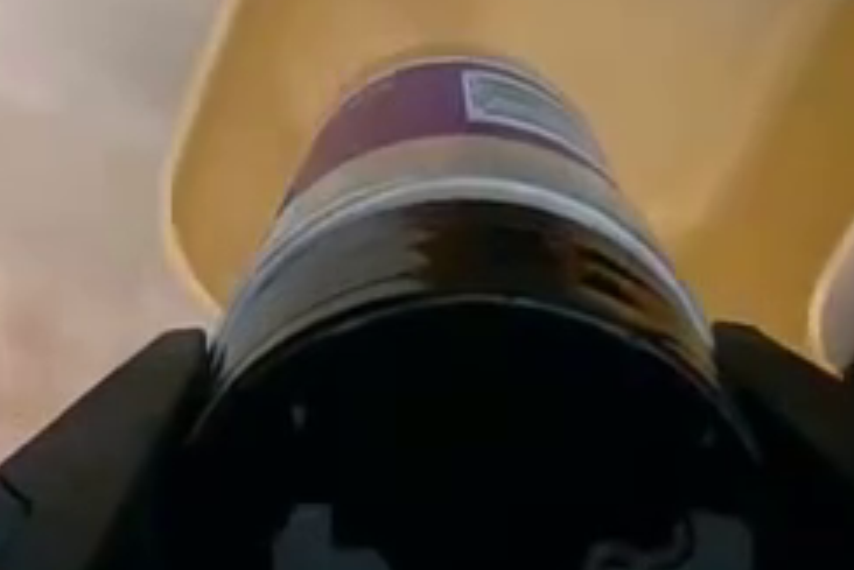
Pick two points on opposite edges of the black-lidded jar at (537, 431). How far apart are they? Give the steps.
Real span ≈ 3.7 cm
Edges: (194, 431), (740, 431)
Span in pixels = 740 − 194 = 546 px
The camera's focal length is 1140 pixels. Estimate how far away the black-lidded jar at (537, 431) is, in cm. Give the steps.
Distance = focal length × real span ÷ span in pixels = 1140 × 3.7 ÷ 546 = 7.7 cm
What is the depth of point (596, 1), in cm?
26.5
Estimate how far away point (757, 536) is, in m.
0.08
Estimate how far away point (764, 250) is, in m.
0.26
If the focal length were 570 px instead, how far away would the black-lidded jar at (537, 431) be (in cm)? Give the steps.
Distance = focal length × real span ÷ span in pixels = 570 × 3.7 ÷ 546 = 3.9 cm
